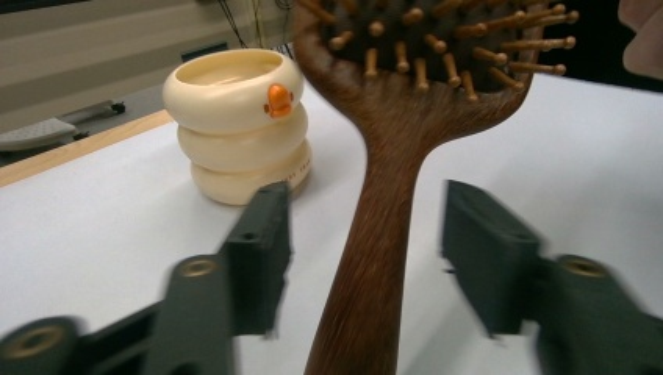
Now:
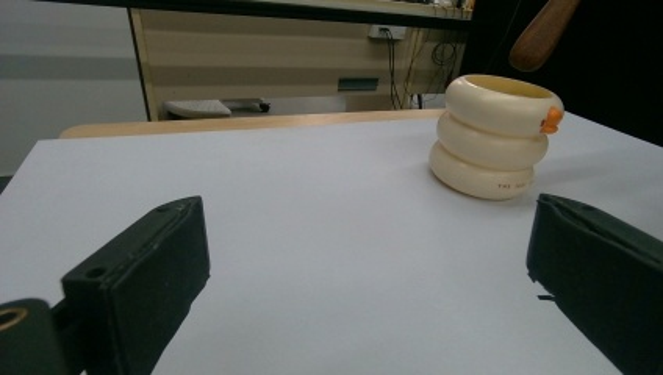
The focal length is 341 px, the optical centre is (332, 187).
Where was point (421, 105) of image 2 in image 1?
hidden
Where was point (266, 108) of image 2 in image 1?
[121, 108]
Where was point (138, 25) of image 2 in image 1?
out of view
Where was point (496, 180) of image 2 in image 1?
[256, 183]
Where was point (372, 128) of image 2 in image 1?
[149, 141]
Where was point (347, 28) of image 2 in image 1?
out of view
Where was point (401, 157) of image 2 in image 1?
[172, 174]
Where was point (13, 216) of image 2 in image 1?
out of view
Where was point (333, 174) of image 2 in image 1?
[70, 238]
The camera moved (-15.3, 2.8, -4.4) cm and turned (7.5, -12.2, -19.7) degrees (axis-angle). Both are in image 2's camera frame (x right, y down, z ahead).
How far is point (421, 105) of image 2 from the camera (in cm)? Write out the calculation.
Same point in image 1: hidden, so can't triangulate
Estimated depth ≈ 178.8 cm
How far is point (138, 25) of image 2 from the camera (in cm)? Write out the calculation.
Same point in image 1: out of view, so can't triangulate
Estimated depth ≈ 114.3 cm
